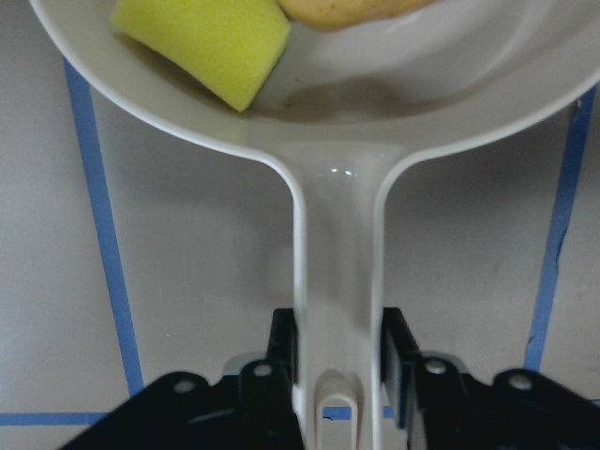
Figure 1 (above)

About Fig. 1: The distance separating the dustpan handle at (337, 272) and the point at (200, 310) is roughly 115mm.
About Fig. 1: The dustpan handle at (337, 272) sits 159mm from the camera.
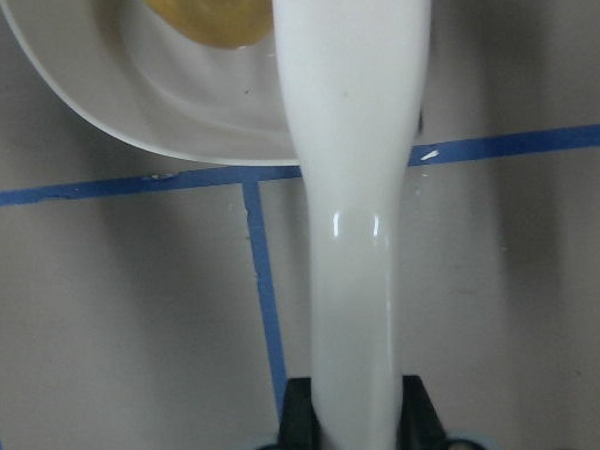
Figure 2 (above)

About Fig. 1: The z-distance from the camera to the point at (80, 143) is 213mm.
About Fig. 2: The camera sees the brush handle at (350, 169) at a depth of 130mm.
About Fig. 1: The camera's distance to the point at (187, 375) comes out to 106mm.
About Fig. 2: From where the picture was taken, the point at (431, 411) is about 135mm away.
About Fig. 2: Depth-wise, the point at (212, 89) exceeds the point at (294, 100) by 144mm.
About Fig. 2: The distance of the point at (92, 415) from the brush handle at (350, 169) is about 321mm.
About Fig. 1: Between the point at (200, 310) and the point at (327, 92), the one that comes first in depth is the point at (327, 92).
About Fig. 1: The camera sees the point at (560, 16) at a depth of 175mm.
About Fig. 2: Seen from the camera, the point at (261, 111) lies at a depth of 272mm.
